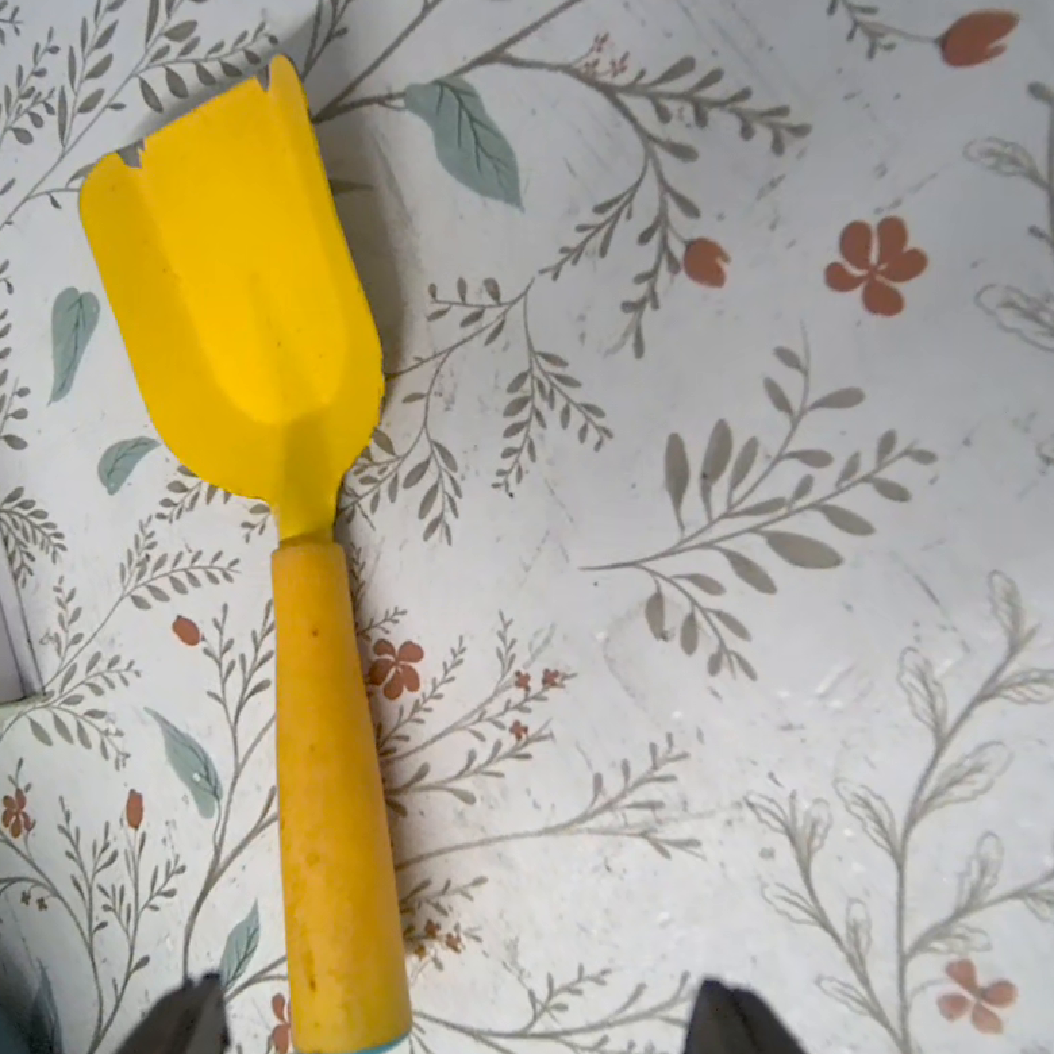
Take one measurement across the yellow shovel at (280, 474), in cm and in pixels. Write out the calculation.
True span ~ 18.3 cm
Endpoints: (187, 113), (402, 947)
Span in the image = sqrt((402 - 187)**2 + (947 - 113)**2) = 861 px
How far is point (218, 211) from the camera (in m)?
0.22
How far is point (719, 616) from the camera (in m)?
0.18
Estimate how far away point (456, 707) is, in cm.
20.6
